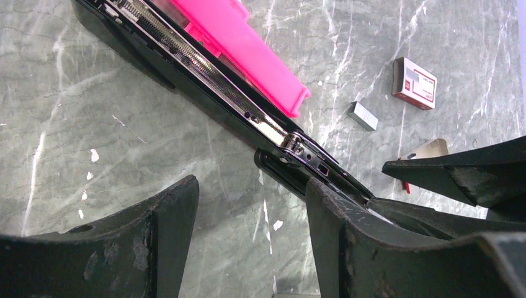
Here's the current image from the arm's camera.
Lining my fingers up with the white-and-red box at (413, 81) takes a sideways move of 16.6 centimetres right.
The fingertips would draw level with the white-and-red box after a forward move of 15.7 centimetres.
